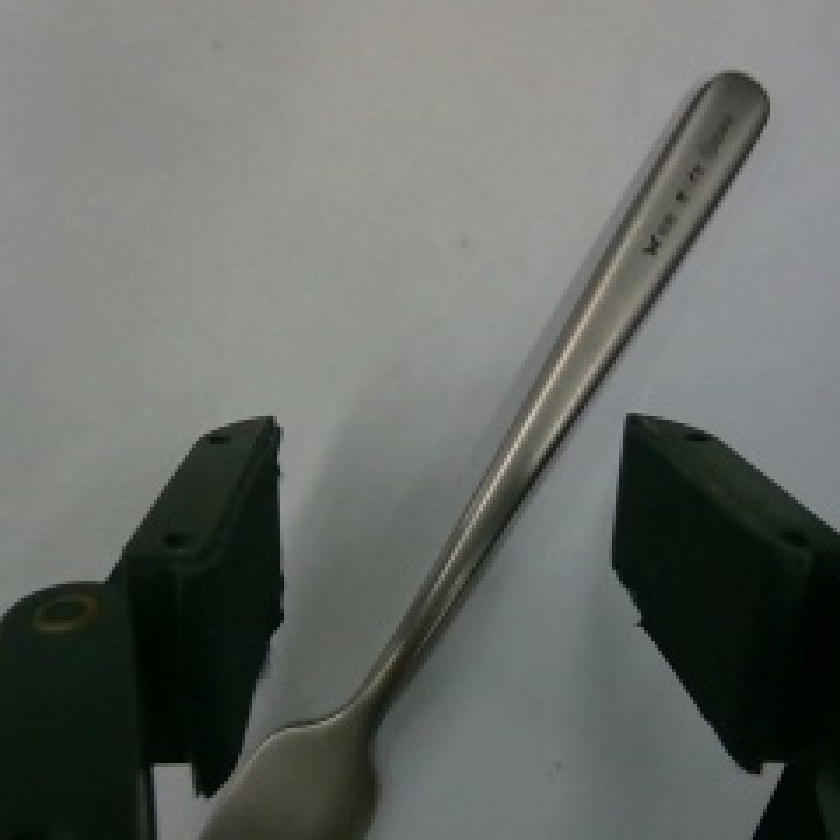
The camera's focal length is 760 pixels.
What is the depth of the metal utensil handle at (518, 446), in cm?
13.4
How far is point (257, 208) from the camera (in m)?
0.13
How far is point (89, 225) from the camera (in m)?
0.13
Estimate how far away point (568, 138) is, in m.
0.14
